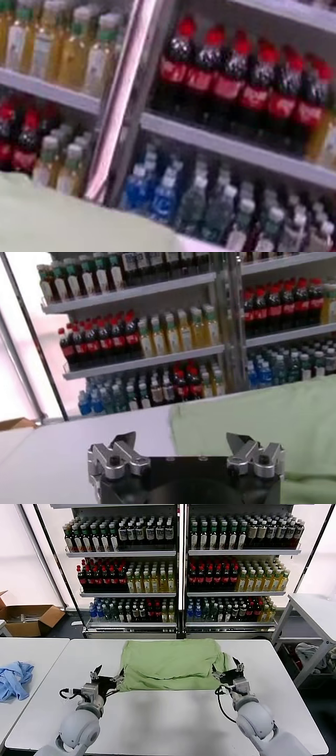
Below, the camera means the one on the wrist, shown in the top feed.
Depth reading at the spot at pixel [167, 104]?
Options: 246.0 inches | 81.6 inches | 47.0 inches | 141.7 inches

47.0 inches

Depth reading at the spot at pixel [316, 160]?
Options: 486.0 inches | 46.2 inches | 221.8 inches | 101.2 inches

46.2 inches

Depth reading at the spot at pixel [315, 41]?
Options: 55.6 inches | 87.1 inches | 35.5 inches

55.6 inches

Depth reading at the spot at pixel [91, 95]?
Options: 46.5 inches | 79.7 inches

46.5 inches

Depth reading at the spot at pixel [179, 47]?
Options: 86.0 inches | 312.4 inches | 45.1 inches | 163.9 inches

45.1 inches

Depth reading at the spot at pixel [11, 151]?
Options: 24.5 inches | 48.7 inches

48.7 inches

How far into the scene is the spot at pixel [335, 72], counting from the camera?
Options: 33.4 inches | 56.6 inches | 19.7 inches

56.6 inches

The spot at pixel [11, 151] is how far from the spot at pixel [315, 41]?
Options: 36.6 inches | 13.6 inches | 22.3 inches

36.6 inches

